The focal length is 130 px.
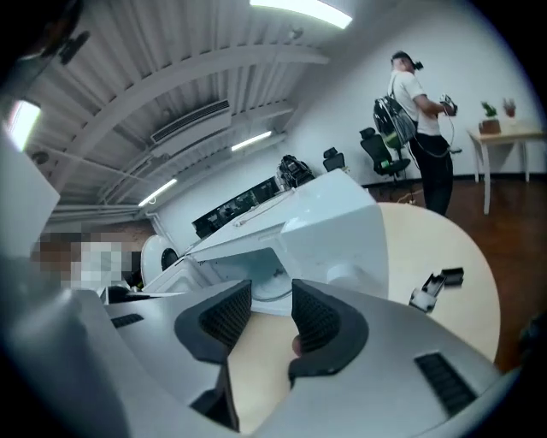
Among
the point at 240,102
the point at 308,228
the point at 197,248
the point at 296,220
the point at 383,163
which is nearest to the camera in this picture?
the point at 308,228

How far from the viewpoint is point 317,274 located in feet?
0.444

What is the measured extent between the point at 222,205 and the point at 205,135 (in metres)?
2.282

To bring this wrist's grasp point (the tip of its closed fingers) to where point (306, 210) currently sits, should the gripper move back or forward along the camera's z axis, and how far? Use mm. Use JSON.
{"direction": "forward", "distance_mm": 52}

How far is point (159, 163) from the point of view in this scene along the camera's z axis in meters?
2.136

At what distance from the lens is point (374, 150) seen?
5.645 feet

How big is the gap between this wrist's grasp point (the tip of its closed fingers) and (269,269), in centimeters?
36.9

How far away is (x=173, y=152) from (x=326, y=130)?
337.4 centimetres

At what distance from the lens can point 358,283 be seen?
108 mm

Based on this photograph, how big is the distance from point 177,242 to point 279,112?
16.355 feet

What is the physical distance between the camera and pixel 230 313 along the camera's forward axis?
2.86 inches

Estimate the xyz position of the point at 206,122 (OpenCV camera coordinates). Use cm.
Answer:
(-116.6, -165.9, 184.9)

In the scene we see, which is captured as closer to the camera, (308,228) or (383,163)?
(308,228)

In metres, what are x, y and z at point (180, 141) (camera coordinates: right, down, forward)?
(-1.692, -1.383, 1.898)

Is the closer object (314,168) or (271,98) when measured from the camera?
(271,98)

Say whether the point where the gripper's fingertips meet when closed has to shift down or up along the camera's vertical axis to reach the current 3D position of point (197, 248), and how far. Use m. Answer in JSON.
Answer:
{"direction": "down", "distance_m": 0.032}

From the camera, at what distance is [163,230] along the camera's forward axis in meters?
3.566

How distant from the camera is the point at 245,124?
2654 millimetres

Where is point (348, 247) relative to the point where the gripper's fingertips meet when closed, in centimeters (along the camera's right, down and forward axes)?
(7.7, -2.4, 0.0)

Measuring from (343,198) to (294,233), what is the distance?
0.223ft

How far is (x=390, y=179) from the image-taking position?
1930 millimetres

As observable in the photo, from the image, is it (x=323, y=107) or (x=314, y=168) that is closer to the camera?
(x=323, y=107)

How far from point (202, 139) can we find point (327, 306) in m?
3.251

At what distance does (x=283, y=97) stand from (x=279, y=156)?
1973mm

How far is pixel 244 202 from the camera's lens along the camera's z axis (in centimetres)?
422.4

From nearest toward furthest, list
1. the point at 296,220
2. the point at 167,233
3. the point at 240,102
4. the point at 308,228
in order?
1. the point at 308,228
2. the point at 296,220
3. the point at 240,102
4. the point at 167,233

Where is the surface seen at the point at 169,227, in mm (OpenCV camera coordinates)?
(-3423, 368, 3642)
